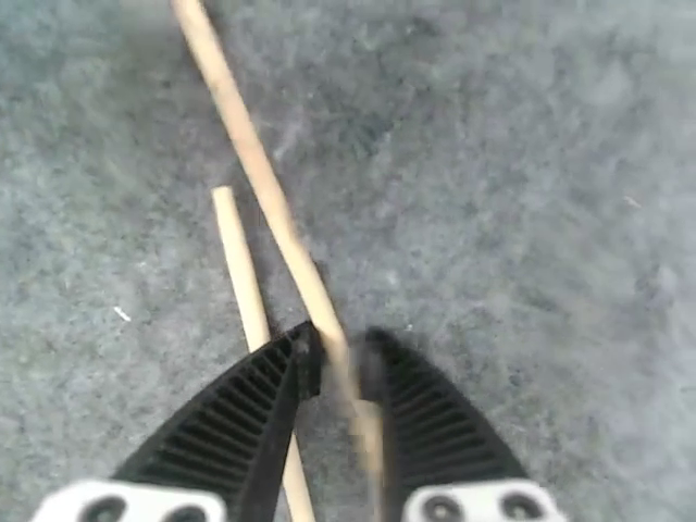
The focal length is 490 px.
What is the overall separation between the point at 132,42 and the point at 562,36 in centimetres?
9.1

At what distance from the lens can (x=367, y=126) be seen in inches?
4.26

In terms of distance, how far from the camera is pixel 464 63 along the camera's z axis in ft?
0.348

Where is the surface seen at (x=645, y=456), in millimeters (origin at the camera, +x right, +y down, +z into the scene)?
(74, 50, 127)

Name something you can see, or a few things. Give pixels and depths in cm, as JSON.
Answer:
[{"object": "wooden chopstick", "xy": [262, 175], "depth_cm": 11.0}]

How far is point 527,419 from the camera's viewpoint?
0.124 metres

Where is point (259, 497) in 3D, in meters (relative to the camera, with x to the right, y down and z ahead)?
(-0.017, 0.041, 0.085)

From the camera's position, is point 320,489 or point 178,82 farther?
point 320,489

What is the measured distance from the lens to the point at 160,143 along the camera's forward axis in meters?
0.108

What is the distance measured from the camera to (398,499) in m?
0.079

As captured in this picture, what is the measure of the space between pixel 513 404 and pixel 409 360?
0.104ft

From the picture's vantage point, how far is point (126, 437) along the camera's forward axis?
12.2 cm

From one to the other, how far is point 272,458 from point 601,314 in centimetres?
8.3

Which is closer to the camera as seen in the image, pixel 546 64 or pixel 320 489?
pixel 546 64

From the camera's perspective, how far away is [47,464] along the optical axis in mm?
123

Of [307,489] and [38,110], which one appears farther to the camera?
[307,489]

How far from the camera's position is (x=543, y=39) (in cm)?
10.6

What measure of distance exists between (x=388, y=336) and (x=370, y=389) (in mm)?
14
